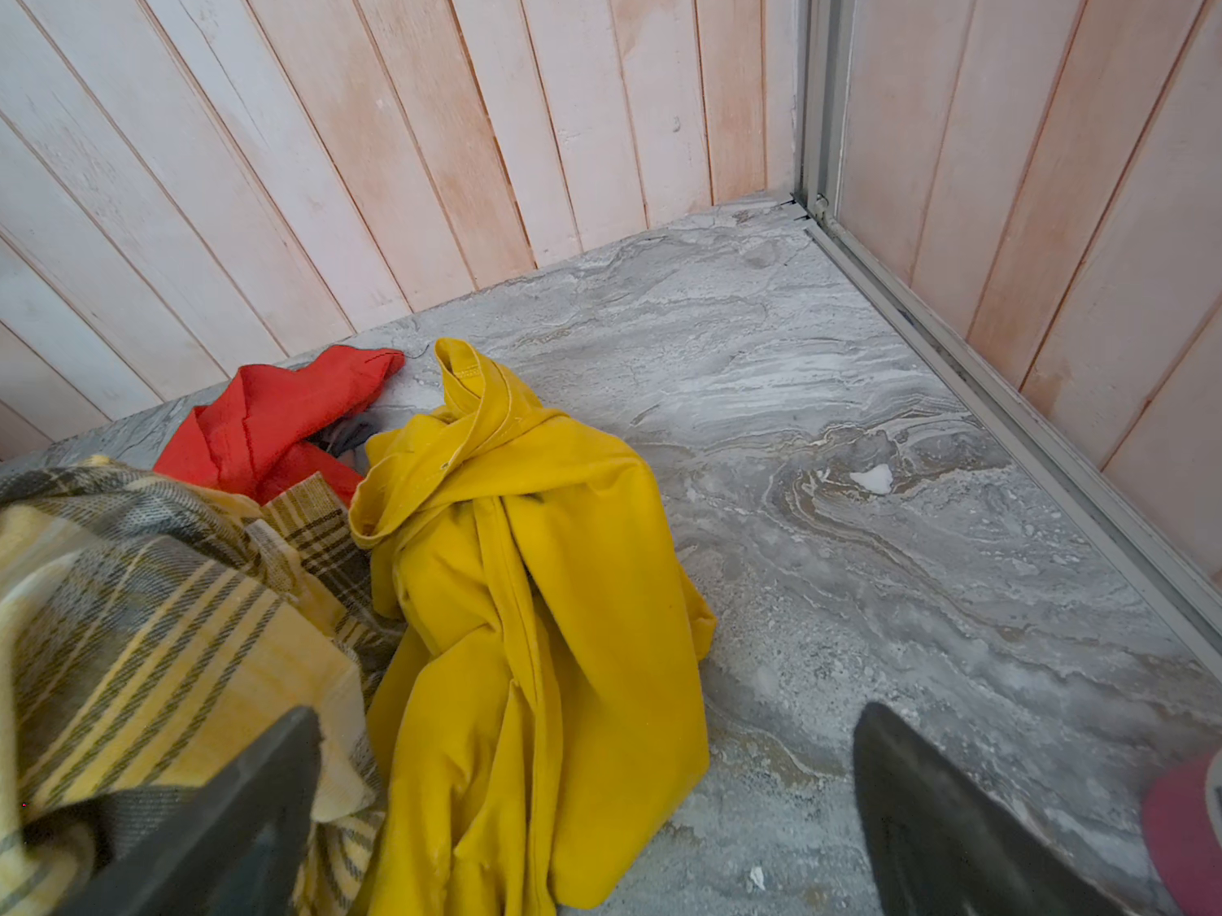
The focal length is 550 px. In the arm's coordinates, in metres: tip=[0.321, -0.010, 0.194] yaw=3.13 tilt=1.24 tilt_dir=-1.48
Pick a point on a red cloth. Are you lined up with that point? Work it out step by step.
Red cloth: pixel (238, 448)
Where the gripper would land if lowered straight down: (700, 875)
Offset right in the image ≈ -0.261 m
Offset up in the image ≈ 0.211 m
Image right, in the arm's axes = (cos(yaw), sin(yaw)) = (cos(3.13), sin(3.13)) = (-1.000, 0.012)
Image up, in the arm's axes = (-sin(yaw), cos(yaw)) = (-0.012, -1.000)
Move = offset right * image right + offset up * image up = -0.261 * (-1.000, 0.012) + 0.211 * (-0.012, -1.000) = (0.258, -0.214) m
Goal = tip + move = (0.321, -0.010) + (0.258, -0.214) = (0.579, -0.224) m
Distance to move = sqrt(0.258^2 + (-0.214)^2) = 0.335 m
Lined up (within 0.02 m)? 0.335 >= 0.02, so no
